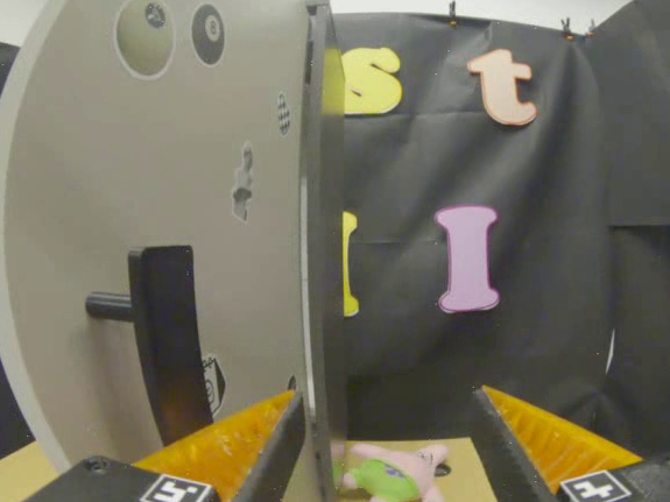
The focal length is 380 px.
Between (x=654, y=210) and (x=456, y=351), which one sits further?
(x=456, y=351)

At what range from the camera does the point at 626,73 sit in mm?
643

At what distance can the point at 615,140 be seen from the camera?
2.459 feet

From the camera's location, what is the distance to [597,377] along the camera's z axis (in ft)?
2.682

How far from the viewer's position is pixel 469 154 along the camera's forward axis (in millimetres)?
917

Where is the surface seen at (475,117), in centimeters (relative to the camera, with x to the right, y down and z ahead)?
(37.2, -41.8, 90.3)

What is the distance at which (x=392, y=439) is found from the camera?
3.289 feet

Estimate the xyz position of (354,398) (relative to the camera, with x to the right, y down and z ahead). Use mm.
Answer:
(49, 492, 1011)

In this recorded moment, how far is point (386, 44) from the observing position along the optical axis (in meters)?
0.931

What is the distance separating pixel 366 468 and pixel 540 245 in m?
0.754

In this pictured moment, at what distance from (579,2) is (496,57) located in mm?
735

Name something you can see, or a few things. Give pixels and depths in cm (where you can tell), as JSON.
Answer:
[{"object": "grey shoe cabinet door", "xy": [141, 210]}, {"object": "pink-and-green plush toy", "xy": [392, 480], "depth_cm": 57.3}]

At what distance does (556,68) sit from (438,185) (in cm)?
56.8

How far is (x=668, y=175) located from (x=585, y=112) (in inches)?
13.85

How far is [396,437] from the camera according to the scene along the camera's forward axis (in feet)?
3.281

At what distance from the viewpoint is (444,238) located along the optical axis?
3.093 feet

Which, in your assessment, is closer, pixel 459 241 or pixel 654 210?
pixel 654 210
